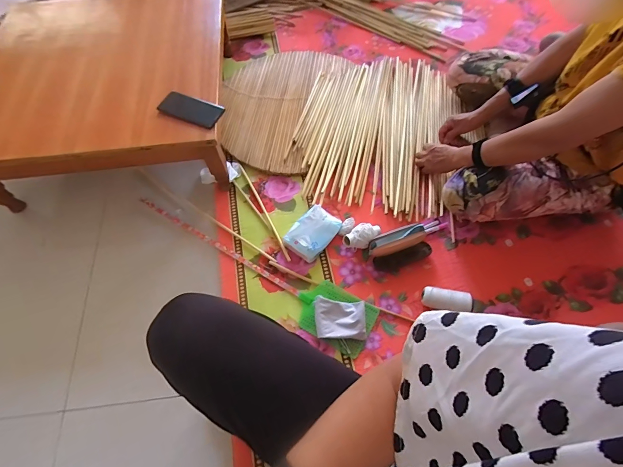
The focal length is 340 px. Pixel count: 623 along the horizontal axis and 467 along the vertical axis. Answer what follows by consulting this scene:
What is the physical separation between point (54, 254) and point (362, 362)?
0.959 metres

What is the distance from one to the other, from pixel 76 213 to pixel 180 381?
0.926 metres

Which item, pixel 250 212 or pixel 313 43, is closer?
pixel 250 212

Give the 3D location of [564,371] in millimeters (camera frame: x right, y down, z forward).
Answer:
(131, 71, 174)

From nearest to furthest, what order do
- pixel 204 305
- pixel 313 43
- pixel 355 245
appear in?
pixel 204 305
pixel 355 245
pixel 313 43

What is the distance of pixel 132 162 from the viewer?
819 mm

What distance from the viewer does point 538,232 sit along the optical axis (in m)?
0.930

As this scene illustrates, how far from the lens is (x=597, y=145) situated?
2.534 feet

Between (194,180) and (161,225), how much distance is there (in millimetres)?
164

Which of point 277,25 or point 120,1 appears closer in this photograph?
point 120,1

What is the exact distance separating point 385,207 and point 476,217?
9.11 inches

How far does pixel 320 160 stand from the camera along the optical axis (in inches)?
40.02

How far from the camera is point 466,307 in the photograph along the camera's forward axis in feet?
2.599

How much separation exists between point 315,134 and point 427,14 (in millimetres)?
820

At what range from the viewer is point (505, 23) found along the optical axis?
1359mm

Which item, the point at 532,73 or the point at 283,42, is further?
the point at 283,42

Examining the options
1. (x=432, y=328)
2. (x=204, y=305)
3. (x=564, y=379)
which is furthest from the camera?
(x=204, y=305)

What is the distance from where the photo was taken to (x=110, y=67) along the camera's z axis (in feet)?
3.052

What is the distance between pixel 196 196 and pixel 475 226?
79.5cm

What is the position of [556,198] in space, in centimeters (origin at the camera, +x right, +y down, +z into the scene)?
(62.6, -9.0, 86.0)

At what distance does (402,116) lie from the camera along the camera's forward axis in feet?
3.662

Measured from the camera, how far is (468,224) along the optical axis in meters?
0.935

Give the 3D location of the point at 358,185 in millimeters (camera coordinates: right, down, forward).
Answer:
(136, -140, 975)
